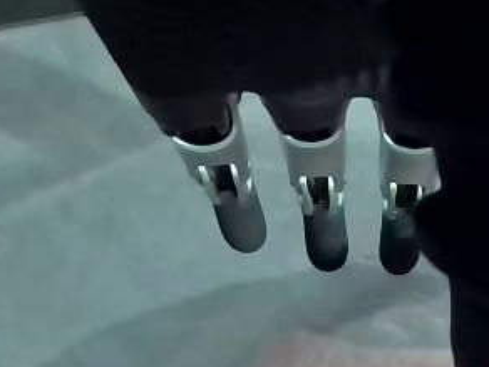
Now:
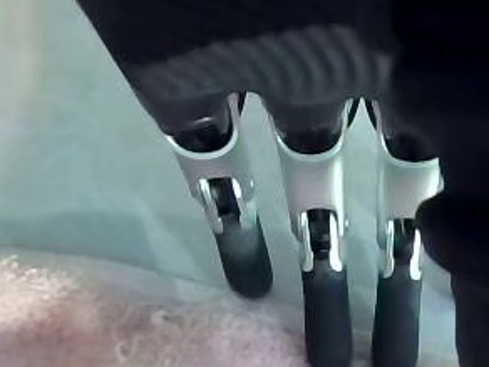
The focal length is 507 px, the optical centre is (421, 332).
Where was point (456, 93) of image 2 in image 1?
on the gripper
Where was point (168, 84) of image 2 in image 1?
on the gripper
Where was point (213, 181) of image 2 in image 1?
on the gripper
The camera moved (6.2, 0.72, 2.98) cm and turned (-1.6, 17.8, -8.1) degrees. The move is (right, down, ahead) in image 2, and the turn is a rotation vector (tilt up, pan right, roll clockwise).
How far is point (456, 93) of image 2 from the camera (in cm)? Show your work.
Match in image 1: it moves with the camera, so can't triangulate
Depth ≈ 5.6 cm
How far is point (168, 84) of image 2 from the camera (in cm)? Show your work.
Match in image 1: it moves with the camera, so can't triangulate
Depth ≈ 8.8 cm
